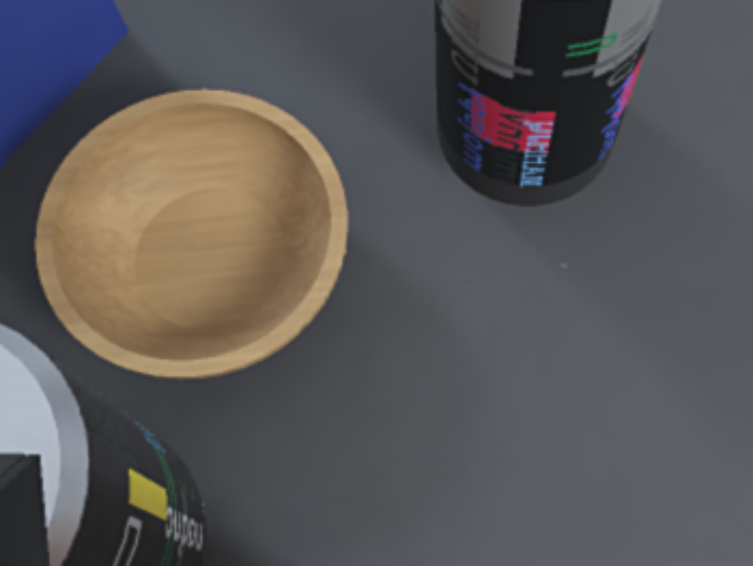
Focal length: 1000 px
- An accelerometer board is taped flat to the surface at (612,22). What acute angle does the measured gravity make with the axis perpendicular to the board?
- 90°
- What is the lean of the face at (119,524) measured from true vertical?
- 0°
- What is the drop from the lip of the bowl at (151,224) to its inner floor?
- 24 mm
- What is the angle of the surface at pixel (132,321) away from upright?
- 47°
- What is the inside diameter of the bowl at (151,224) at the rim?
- 83 mm
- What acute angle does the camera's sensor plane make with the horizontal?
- 21°
